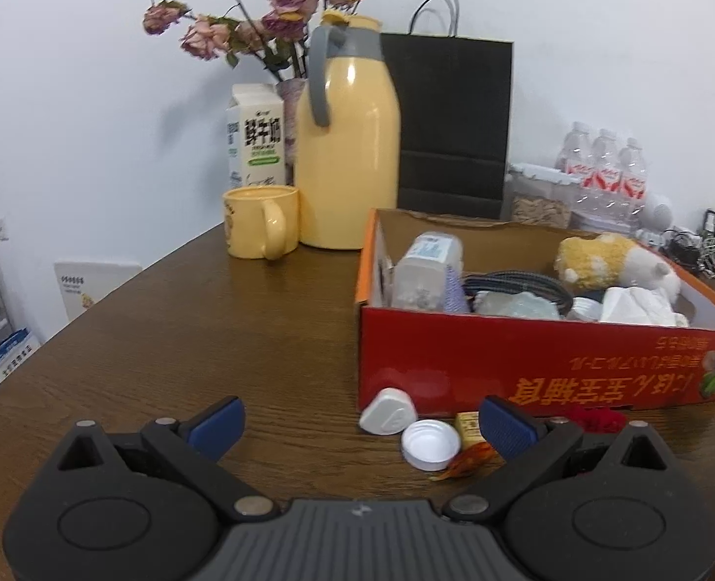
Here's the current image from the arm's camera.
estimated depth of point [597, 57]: 48.4 centimeters
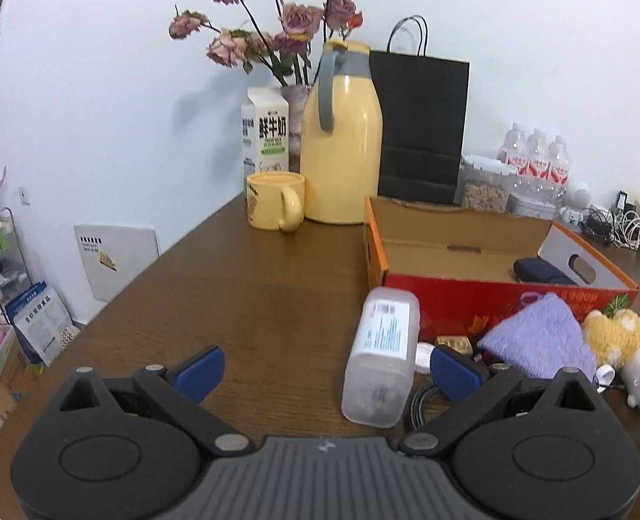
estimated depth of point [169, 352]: 25.9 centimeters
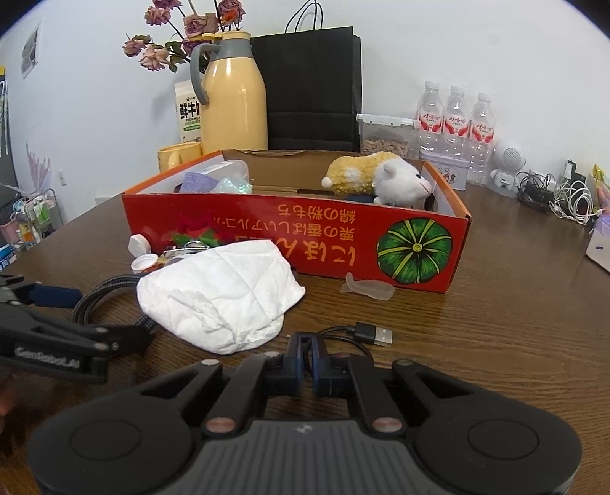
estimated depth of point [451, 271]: 20.6 centimeters
